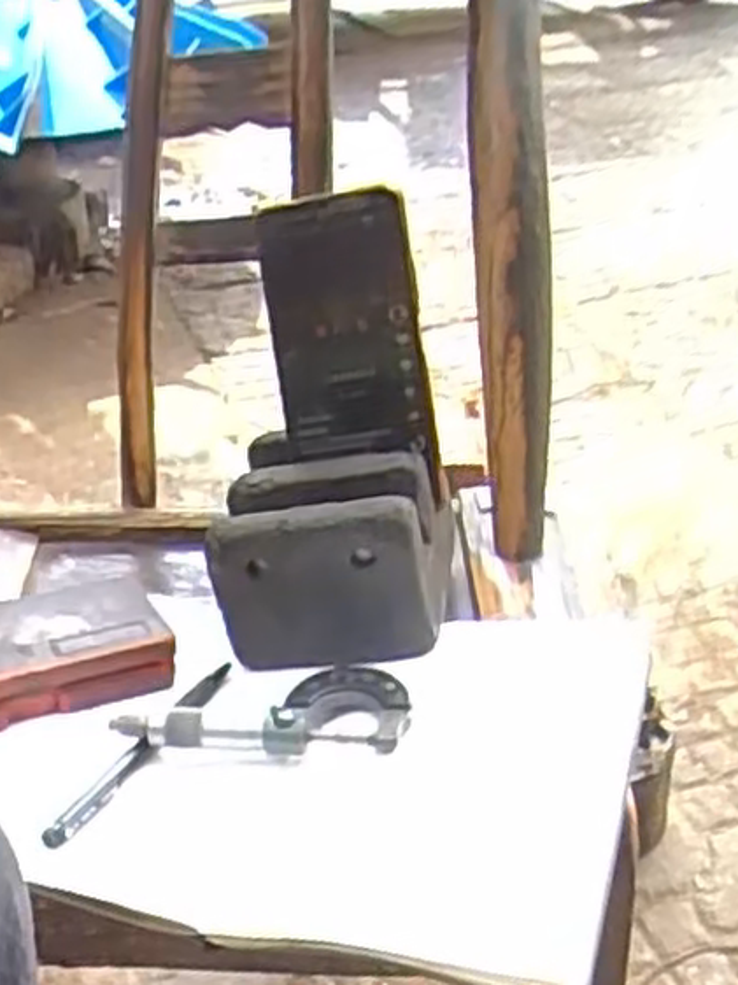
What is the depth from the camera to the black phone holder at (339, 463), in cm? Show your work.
Edge pixels: (275, 205), (345, 667)
True size across the view ≈ 23.4 cm
Size in pixels = √((345 - 275)² + (667 - 205)²) = 467 px
Focal length ≈ 1170 px
Depth = focal length × true size / size in pixels = 1170 × 23.4 / 467 = 58.6 cm
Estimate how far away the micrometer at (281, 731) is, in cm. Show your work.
Edge pixels: (110, 721), (411, 715)
True size across the view ≈ 13.4 cm
Size in pixels = √((411 - 110)² + (721 - 715)²) = 301 px
Depth = focal length × true size / size in pixels = 1170 × 13.4 / 301 = 52.1 cm
